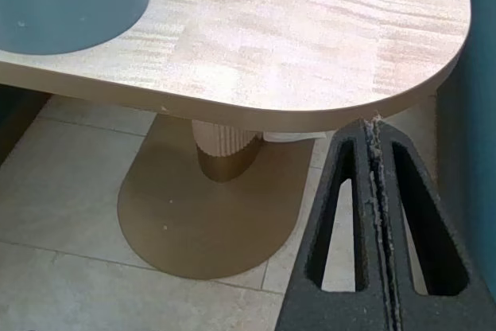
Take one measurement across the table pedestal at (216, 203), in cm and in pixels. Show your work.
Actual span ≈ 39.5 cm
Opposite edges: (121, 187), (296, 217)
Apparent span = √((296 - 121)² + (217 - 187)²) = 178 px
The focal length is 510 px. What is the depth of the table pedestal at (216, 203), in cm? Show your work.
Depth = focal length × actual span / apparent span = 510 × 39.5 / 178 = 113.2 cm
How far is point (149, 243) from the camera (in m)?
1.054
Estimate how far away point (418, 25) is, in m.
0.358
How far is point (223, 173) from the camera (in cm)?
116.4
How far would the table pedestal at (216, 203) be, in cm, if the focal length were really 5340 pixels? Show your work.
Depth = focal length × actual span / apparent span = 5340 × 39.5 / 178 = 1185.0 cm
